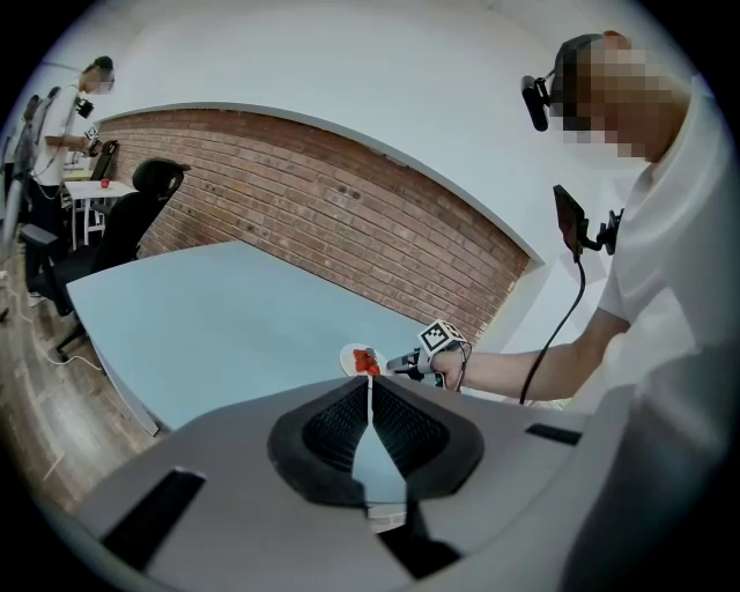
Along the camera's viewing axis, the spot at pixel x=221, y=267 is 501 millimetres out.
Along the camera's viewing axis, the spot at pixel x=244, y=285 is 497 millimetres out.
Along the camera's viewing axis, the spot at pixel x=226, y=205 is 698 millimetres out.
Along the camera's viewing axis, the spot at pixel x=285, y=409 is 63 millimetres out.
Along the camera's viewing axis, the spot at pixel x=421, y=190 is 727 millimetres out.
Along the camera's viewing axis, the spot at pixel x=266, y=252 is 801 millimetres out.
